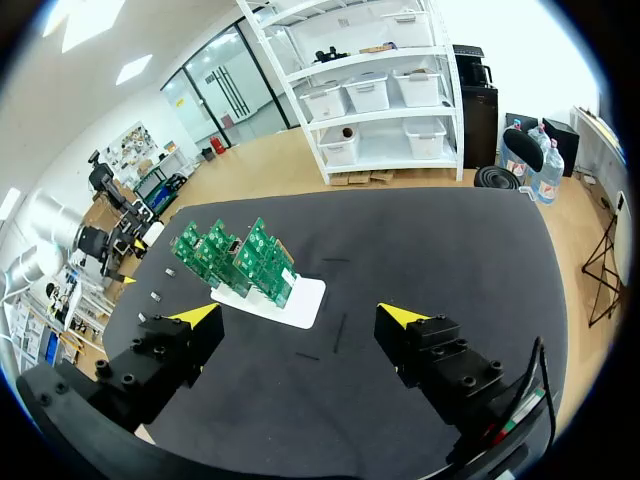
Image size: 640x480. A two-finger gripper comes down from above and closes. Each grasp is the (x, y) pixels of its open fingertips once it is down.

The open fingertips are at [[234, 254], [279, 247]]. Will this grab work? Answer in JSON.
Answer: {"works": true}

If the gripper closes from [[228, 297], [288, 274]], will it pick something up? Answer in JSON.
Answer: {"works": false, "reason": "misses"}

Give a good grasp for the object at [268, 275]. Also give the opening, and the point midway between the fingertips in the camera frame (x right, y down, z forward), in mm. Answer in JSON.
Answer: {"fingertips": [[242, 283], [268, 228]], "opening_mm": 79, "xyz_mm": [-58, 25, 239]}

